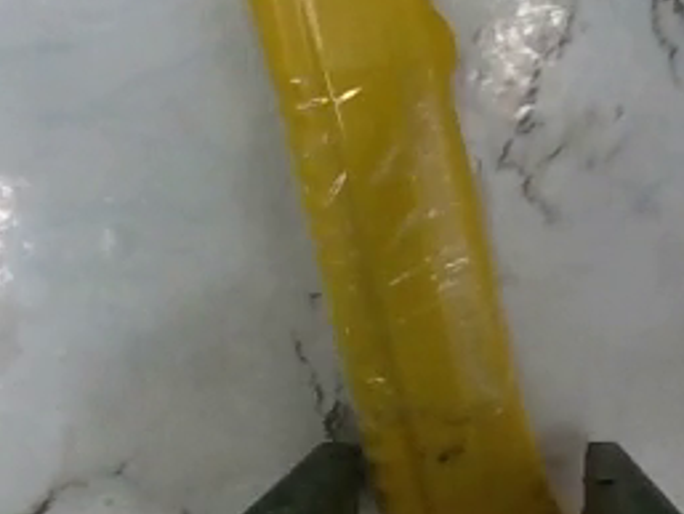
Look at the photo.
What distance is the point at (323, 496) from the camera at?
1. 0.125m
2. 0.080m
1.
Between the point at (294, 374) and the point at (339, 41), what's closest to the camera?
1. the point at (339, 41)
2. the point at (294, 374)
1.
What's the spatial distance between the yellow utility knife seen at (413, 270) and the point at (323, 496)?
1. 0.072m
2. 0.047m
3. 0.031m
3.
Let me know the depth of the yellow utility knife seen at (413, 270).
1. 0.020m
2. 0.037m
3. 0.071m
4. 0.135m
4.
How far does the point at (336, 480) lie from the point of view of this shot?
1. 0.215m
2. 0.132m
2.
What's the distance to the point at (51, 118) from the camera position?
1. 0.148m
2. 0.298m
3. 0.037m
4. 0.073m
1.
